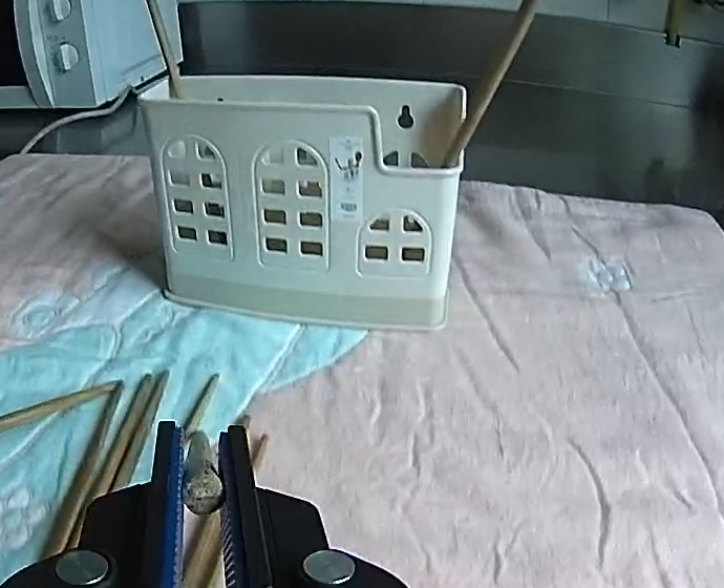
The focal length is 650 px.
The real-world distance between pixel <612, 334> and pixel <665, 496> is approximately 14.0 cm.
Of pixel <218, 54> and pixel <497, 106>, the shallower in depth is pixel <497, 106>.
From the viewpoint of this photo, pixel <300, 326> is 41.9 cm away.
The photo places pixel <665, 496> at a depth of 30.5 cm.
